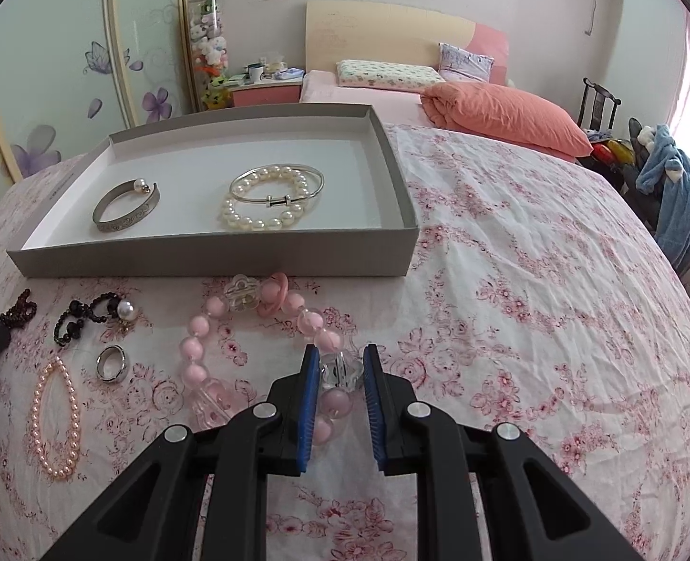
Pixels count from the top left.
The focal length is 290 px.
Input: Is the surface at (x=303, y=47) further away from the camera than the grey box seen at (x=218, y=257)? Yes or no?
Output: yes
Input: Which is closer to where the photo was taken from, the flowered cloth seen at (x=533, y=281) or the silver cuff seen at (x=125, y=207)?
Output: The closer one is the flowered cloth.
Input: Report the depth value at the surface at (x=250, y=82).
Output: 148.0 centimeters, roughly.
